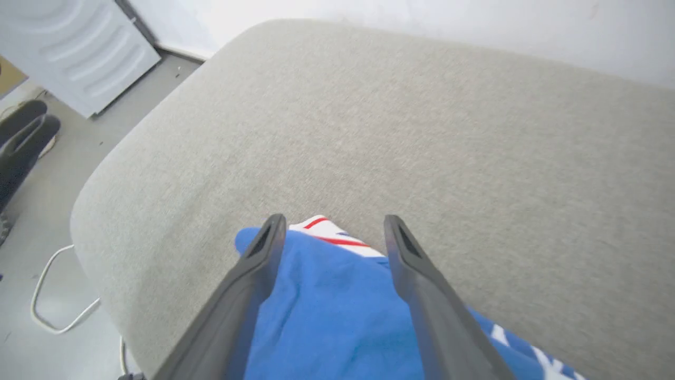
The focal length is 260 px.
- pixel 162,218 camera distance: 27.3 centimetres
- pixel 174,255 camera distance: 24.9 centimetres
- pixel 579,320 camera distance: 14.3 centimetres
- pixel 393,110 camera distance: 26.0 centimetres
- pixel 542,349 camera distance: 14.1 centimetres
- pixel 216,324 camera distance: 6.0 centimetres
